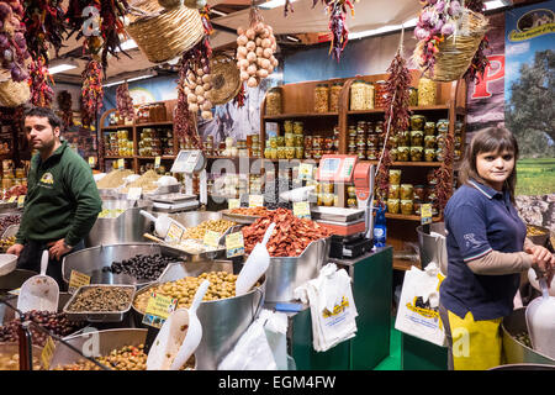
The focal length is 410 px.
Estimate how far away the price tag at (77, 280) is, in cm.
196.5
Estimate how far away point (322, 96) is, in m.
4.770
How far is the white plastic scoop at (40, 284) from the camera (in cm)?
183.4
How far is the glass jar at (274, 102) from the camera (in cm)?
526.2
